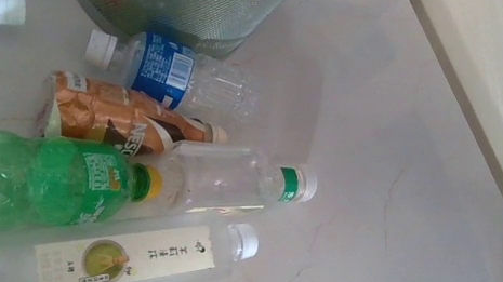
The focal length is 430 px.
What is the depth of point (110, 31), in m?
0.412
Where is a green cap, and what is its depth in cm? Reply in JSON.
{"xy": [290, 185], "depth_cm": 41.3}
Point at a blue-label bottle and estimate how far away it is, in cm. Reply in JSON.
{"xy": [175, 71], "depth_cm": 37.2}
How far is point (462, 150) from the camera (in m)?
0.686
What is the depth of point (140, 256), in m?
0.294
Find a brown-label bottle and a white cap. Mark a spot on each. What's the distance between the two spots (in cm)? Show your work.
Brown-label bottle: at (116, 115), depth ~ 32.7 cm
White cap: at (247, 241), depth ~ 36.0 cm
Offset across the image ~ 14.4 cm
Depth offset = 36.0 - 32.7 = 3.3 cm
Total distance = sqrt(offset across the image**2 + depth offset**2) = sqrt(14.4**2 + 3.3**2) = 14.8 cm
